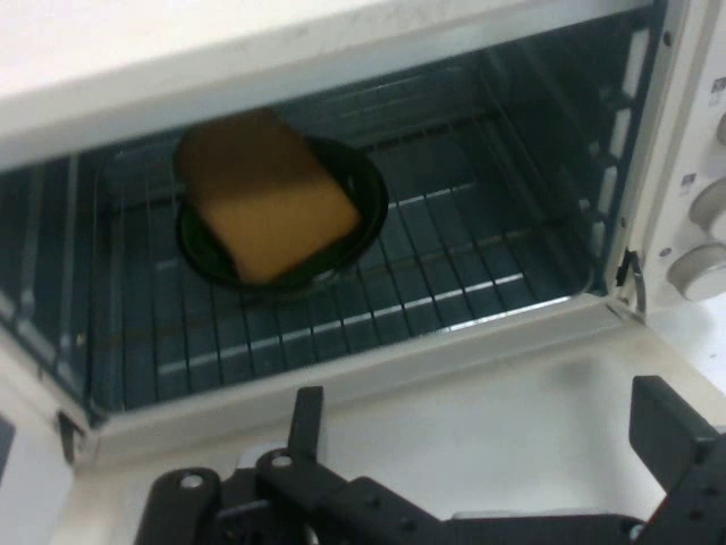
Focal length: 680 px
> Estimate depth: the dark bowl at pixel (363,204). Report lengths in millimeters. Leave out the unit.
531
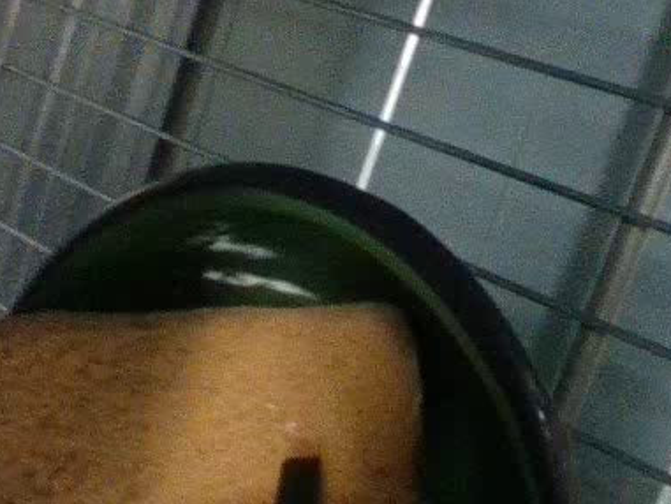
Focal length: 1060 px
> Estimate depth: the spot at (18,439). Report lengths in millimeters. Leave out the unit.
231
